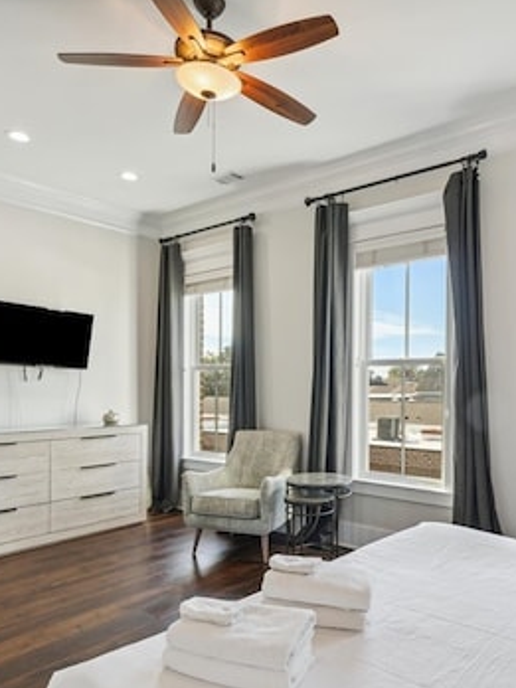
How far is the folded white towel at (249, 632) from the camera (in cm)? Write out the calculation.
Edges: (170, 624), (307, 641)
Physical size ≈ 33.6 cm
Size in the image = √((307 - 170)² + (641 - 624)²) = 138 px
Focal length ≈ 550 px
Depth = focal length · physical size / size in the image = 550 · 33.6 / 138 = 133.9 cm
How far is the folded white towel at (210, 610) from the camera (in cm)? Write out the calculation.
Edges: (179, 606), (241, 615)
Physical size ≈ 16.0 cm
Size in the image = √((241 - 179)² + (615 - 606)²) = 63 px
Depth = focal length · physical size / size in the image = 550 · 16.0 / 63 = 139.7 cm
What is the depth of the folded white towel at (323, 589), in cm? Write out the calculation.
Edges: (263, 577), (371, 590)
Physical size ≈ 32.3 cm
Size in the image = √((371 - 263)² + (590 - 577)²) = 109 px
Depth = focal length · physical size / size in the image = 550 · 32.3 / 109 = 163.0 cm
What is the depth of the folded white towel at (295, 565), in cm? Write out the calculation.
Edges: (267, 562), (320, 566)
Physical size ≈ 16.6 cm
Size in the image = √((320 - 267)² + (566 - 562)²) = 53 px
Depth = focal length · physical size / size in the image = 550 · 16.6 / 53 = 172.3 cm
